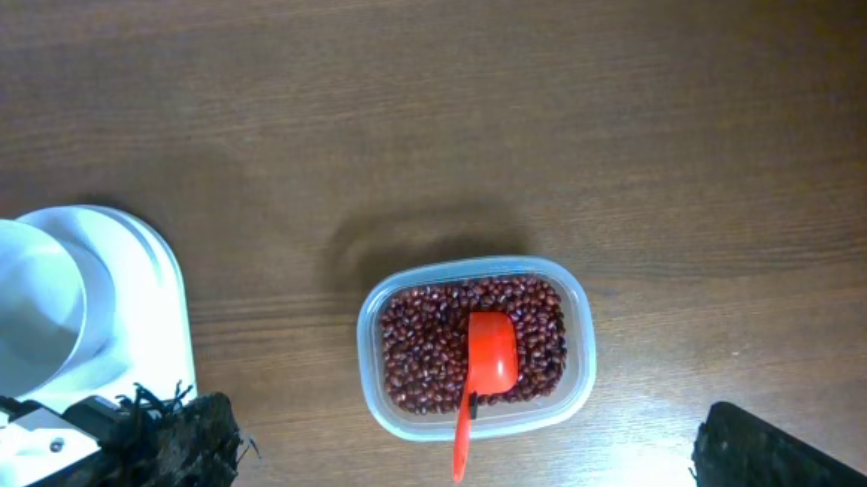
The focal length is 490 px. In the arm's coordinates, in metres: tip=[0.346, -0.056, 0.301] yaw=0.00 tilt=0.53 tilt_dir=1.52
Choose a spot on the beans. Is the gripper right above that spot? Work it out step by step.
Beans: pixel (426, 344)
Spot straight below the gripper: (464, 330)
Gap right in the picture ≈ -0.028 m
Gap up in the picture ≈ -0.010 m
Picture right, in the arm's axes = (cos(yaw), sin(yaw)) = (cos(0.00), sin(0.00)) = (1.000, 0.000)
Picture up, in the arm's axes = (-sin(yaw), cos(yaw)) = (0.000, 1.000)
Move = gap right × picture right + gap up × picture up = -0.028 × (1.000, 0.000) + (-0.010) × (0.000, 1.000) = (-0.028, -0.010) m
Target = tip + move = (0.346, -0.056) + (-0.028, -0.010) = (0.318, -0.066) m
Length of the move = √((-0.028)² + (-0.010)²) = 0.030 m
Lined up (within 0.02 m)? 0.030 ≥ 0.02, so no
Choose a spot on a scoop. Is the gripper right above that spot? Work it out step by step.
Scoop: pixel (490, 350)
Spot straight below the gripper: (464, 330)
Gap right in the picture ≈ 0.018 m
Gap up in the picture ≈ -0.012 m
Picture right, in the arm's axes = (cos(yaw), sin(yaw)) = (cos(0.00), sin(0.00)) = (1.000, 0.000)
Picture up, in the arm's axes = (-sin(yaw), cos(yaw)) = (0.000, 1.000)
Move = gap right × picture right + gap up × picture up = 0.018 × (1.000, 0.000) + (-0.012) × (0.000, 1.000) = (0.018, -0.012) m
Target = tip + move = (0.346, -0.056) + (0.018, -0.012) = (0.364, -0.068) m
Length of the move = √(0.018² + (-0.012)²) = 0.022 m
Lined up (within 0.02 m)? 0.022 ≥ 0.02, so no
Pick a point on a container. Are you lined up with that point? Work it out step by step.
Container: pixel (587, 350)
Spot straight below the gripper: (464, 330)
Gap right in the picture ≈ 0.085 m
Gap up in the picture ≈ -0.012 m
Picture right, in the arm's axes = (cos(yaw), sin(yaw)) = (cos(0.00), sin(0.00)) = (1.000, 0.000)
Picture up, in the arm's axes = (-sin(yaw), cos(yaw)) = (0.000, 1.000)
Move = gap right × picture right + gap up × picture up = 0.085 × (1.000, 0.000) + (-0.012) × (0.000, 1.000) = (0.085, -0.012) m
Target = tip + move = (0.346, -0.056) + (0.085, -0.012) = (0.431, -0.068) m
Length of the move = √(0.085² + (-0.012)²) = 0.086 m
Lined up (within 0.02 m)? 0.086 ≥ 0.02, so no
